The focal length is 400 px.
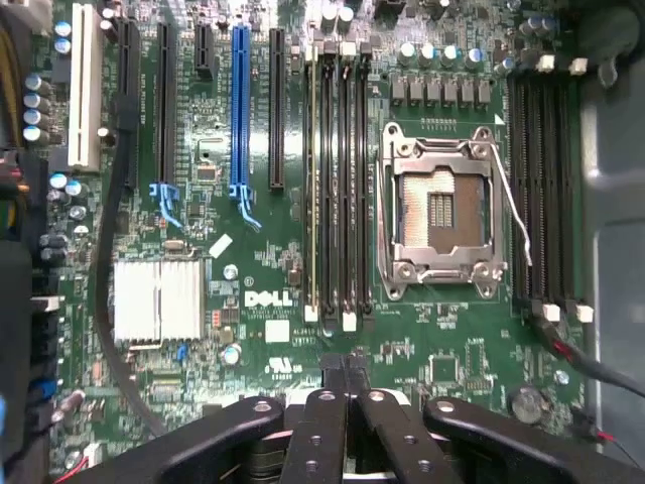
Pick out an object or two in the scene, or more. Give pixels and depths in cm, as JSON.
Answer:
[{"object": "empty processor socket", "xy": [440, 216], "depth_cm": 23.2}, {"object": "thin stick", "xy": [311, 182], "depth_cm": 22.5}, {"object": "heatsink", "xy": [158, 299], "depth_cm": 20.9}]

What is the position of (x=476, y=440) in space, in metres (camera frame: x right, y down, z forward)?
(0.036, 0.045, 0.092)

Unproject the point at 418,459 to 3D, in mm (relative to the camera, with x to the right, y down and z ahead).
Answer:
(19, 42, 78)

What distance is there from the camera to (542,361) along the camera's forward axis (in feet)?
0.775

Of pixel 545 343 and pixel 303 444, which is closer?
pixel 303 444

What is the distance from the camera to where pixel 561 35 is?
0.807ft

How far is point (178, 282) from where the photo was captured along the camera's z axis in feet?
0.691

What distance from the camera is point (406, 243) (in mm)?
227

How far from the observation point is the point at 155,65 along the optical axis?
222mm

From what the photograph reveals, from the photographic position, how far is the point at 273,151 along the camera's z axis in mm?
219

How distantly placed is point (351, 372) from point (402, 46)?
186 mm

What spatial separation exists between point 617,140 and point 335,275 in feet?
0.585

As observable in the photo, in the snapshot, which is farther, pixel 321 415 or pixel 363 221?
pixel 363 221

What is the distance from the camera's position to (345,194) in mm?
226

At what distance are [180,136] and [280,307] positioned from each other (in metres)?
0.111

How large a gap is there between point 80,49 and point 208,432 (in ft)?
0.690

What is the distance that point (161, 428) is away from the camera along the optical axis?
0.210 m

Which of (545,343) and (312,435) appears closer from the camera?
(312,435)
